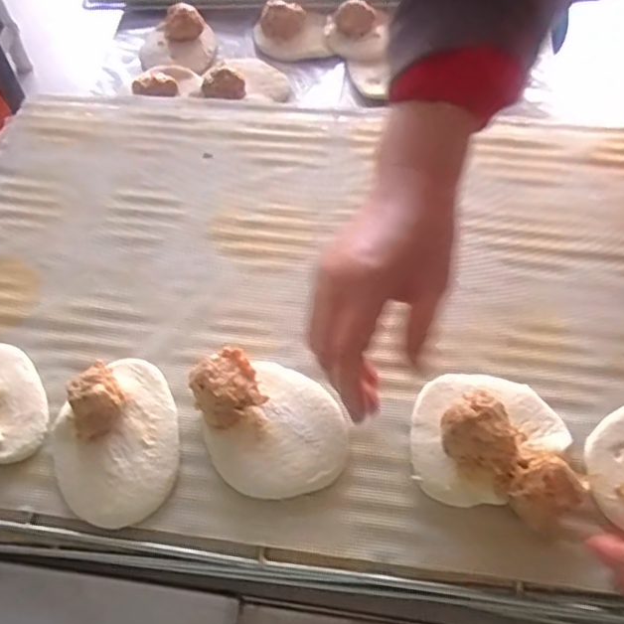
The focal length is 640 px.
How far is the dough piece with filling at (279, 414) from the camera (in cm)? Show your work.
Endpoints: (202, 424), (350, 424)
Physical size ≈ 9.4 cm
Size in pixels = 350 - 202 = 148 px
Depth = focal length * physical size / size in pixels = 640 * 9.4 / 148 = 40.6 cm
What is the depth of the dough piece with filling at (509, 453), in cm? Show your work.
Endpoints: (414, 476), (581, 476)
Physical size ≈ 10.1 cm
Size in pixels = 581 - 414 = 167 px
Depth = focal length * physical size / size in pixels = 640 * 10.1 / 167 = 38.7 cm
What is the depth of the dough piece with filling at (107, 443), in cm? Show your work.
Endpoints: (114, 360), (114, 529)
Physical size ≈ 10.7 cm
Size in pixels = 529 - 360 = 169 px
Depth = focal length * physical size / size in pixels = 640 * 10.7 / 169 = 40.5 cm
